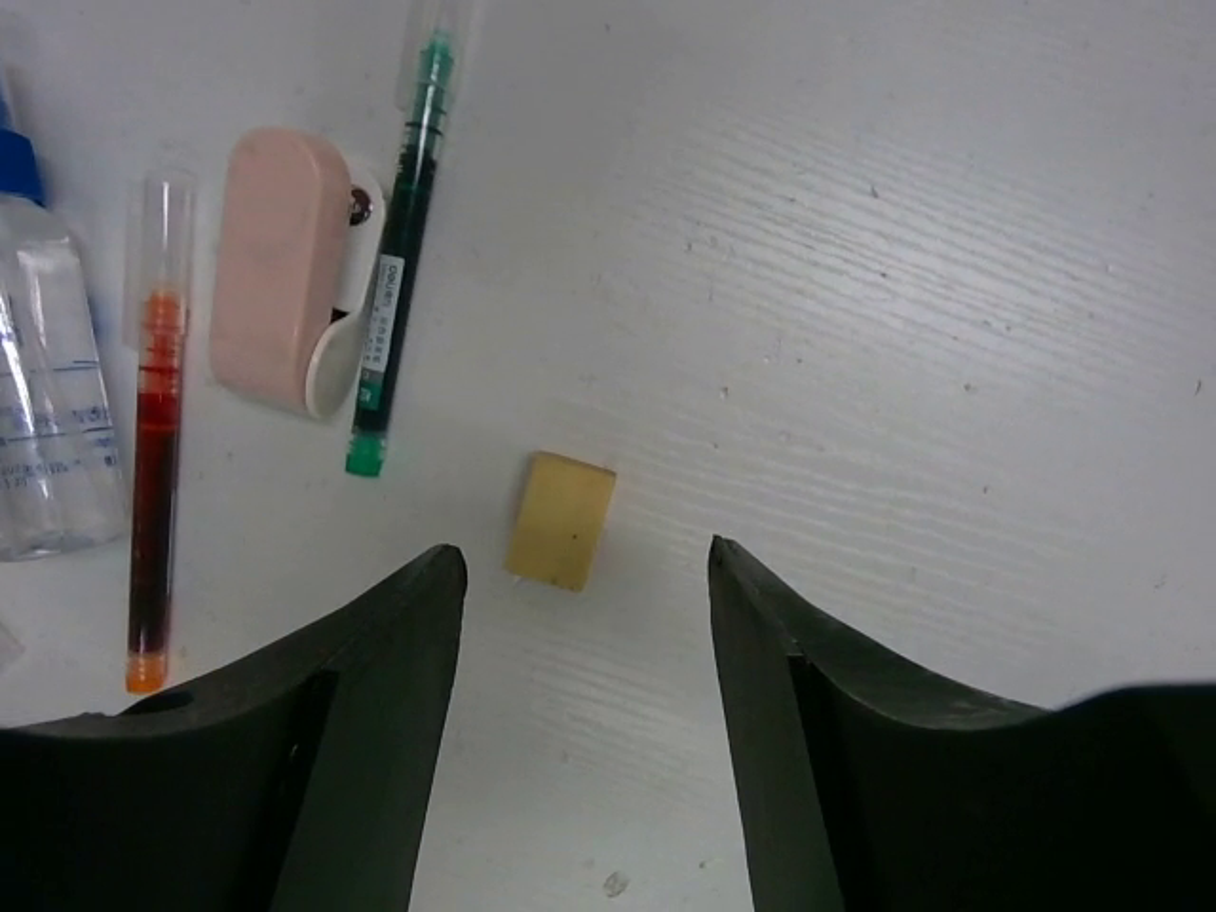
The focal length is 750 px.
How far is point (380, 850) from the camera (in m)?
0.09
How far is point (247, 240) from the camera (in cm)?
16.6
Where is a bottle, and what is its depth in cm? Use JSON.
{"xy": [61, 475], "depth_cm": 19.4}
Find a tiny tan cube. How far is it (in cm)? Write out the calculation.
Position in the image: (567, 494)
Edge pixels: (543, 581), (576, 462)
Span in the image = sqrt((576 - 543)^2 + (581 - 462)^2) = 123 px
True span ≈ 3.3 cm
Depth = focal length * true span / span in the image = 750 * 3.3 / 123 = 20.1 cm
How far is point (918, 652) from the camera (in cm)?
20.8
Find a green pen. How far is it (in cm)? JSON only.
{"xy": [428, 67], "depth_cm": 19.2}
